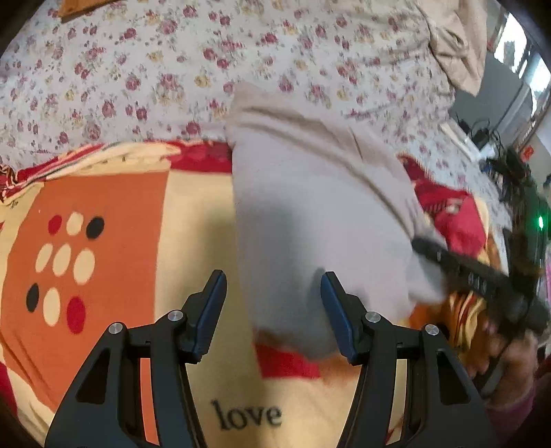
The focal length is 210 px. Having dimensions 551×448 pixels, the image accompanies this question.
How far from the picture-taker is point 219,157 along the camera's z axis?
31.3 cm

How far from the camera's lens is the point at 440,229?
0.29 metres

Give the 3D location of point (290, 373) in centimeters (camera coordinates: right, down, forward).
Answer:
(1.4, 11.9, 14.2)

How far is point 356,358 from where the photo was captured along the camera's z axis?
6.2 cm

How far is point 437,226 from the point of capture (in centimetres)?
29.7

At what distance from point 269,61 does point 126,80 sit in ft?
0.80

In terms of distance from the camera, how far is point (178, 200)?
0.23 metres

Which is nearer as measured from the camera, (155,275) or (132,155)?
(155,275)

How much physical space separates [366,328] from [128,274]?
19.3 centimetres

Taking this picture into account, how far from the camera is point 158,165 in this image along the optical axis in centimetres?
27.3

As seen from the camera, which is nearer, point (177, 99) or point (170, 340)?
point (170, 340)

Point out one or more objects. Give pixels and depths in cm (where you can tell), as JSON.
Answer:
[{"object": "beige cloth", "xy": [458, 45]}, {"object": "floral quilt", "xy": [172, 69], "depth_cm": 24.0}, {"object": "grey garment", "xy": [310, 214]}]

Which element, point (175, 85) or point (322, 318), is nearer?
point (322, 318)

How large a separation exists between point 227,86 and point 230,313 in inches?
12.57

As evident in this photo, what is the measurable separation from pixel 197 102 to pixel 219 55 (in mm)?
93

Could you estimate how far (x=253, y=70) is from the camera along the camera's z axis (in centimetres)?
28.2

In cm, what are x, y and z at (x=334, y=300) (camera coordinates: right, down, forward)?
(2.9, 3.5, 9.2)

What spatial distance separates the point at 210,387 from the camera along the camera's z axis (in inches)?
4.84
